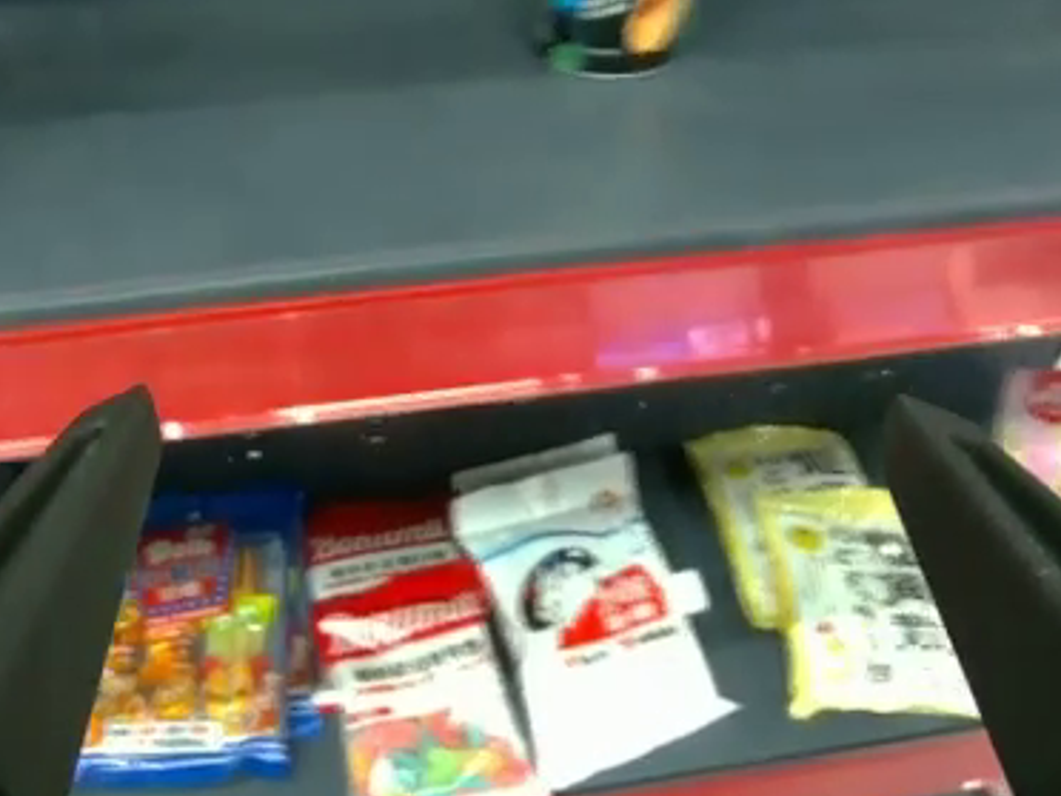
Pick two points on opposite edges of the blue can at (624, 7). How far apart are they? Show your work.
Real size ≈ 5.9 cm
Edges: (549, 7), (691, 7)
Size in the image = 691 - 549 = 142 px
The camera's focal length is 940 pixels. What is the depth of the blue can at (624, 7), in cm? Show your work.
Depth = focal length × real size / size in the image = 940 × 5.9 / 142 = 39.1 cm
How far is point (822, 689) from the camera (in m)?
0.639
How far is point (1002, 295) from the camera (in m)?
0.322
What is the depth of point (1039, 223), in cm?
31.7
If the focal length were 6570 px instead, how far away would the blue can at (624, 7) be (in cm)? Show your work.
Depth = focal length × real size / size in the image = 6570 × 5.9 / 142 = 273.0 cm
